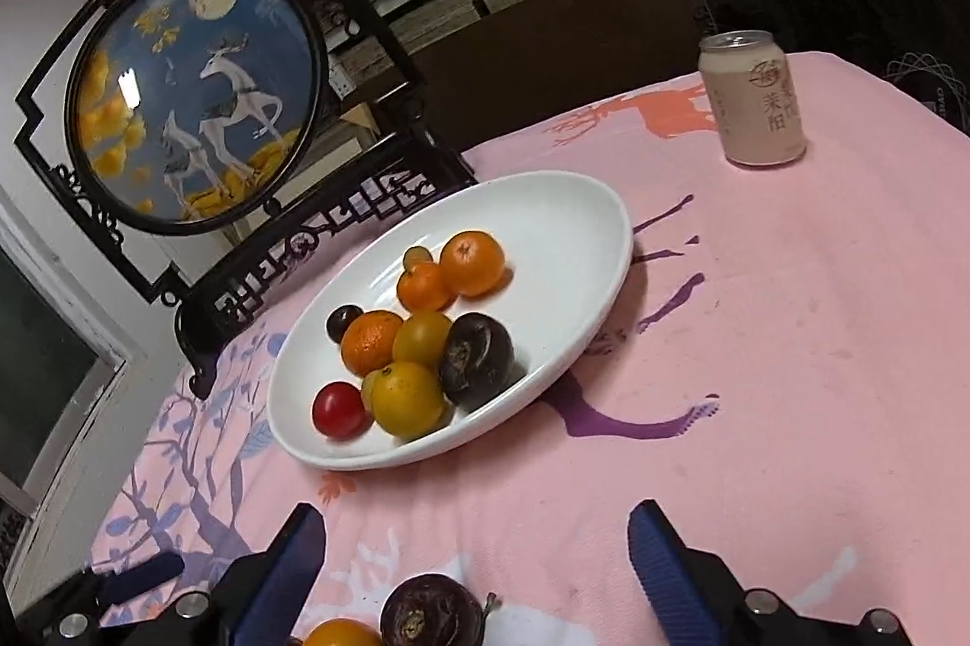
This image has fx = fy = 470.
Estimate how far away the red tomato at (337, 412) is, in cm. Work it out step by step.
True size: about 3.2 cm
Edge pixels: (328, 383), (346, 437)
Size in pixels = sqrt((346 - 328)^2 + (437 - 383)^2) = 57 px
Distance from the camera = focal length * true size / size in pixels = 470 * 3.2 / 57 = 26.4 cm
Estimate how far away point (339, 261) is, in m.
0.492
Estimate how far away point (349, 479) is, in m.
0.251
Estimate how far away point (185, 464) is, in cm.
38.8
